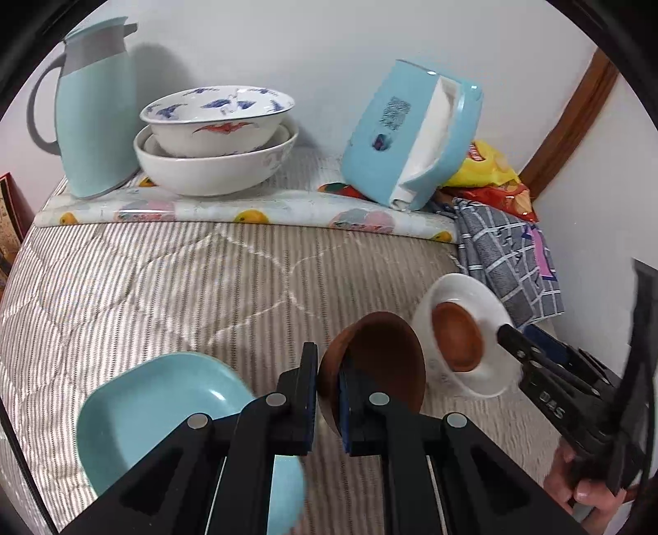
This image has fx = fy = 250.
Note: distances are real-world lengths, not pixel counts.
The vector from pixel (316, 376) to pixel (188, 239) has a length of 0.21 metres.
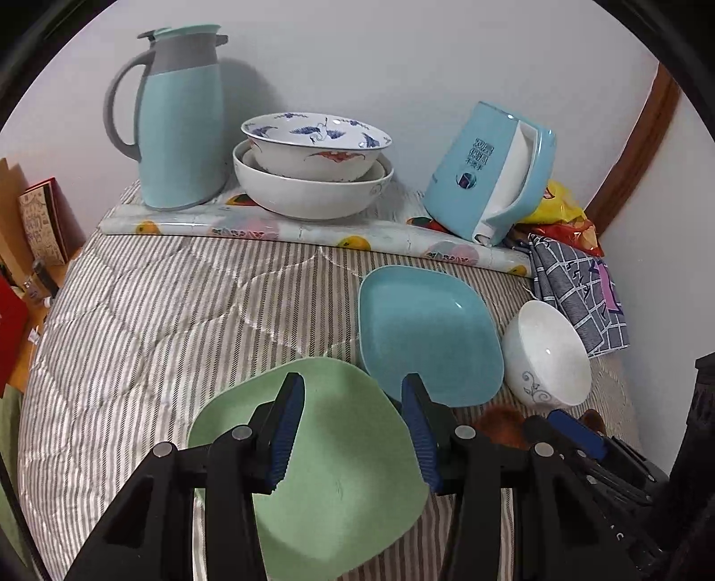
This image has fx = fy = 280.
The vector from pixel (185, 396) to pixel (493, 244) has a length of 0.42 metres.
